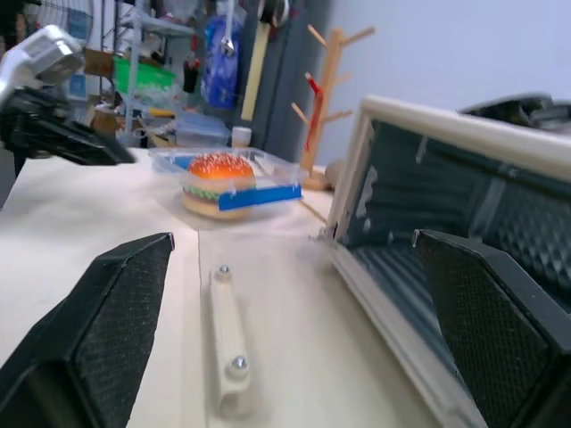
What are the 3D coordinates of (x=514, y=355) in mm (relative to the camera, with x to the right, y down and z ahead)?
(42, 26, 63)

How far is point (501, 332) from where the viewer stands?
6.6 cm

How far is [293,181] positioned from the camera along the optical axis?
500mm

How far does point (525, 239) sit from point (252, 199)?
31.2cm

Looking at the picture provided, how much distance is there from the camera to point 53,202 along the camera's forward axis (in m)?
0.389

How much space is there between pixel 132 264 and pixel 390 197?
349 millimetres

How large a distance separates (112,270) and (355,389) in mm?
220

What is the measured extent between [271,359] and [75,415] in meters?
0.210

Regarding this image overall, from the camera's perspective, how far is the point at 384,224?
400 millimetres

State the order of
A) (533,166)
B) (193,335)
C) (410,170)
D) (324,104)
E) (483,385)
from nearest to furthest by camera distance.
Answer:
(483,385)
(533,166)
(193,335)
(410,170)
(324,104)

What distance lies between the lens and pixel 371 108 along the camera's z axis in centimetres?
32.8

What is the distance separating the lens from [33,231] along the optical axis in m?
0.333

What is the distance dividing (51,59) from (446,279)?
41.3cm

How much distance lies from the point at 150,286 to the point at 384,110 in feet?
0.906

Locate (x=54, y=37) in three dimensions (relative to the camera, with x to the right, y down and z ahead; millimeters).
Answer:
(-223, -173, 346)

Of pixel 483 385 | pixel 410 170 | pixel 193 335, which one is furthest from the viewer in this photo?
pixel 410 170

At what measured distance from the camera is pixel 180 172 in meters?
0.426

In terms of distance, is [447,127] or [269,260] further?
[269,260]

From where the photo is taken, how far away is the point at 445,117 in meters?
0.242

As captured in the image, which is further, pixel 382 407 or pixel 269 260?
pixel 269 260

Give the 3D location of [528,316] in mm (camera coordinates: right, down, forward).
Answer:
(43, 18, 61)

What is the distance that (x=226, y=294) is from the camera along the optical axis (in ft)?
0.902

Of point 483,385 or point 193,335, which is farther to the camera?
point 193,335
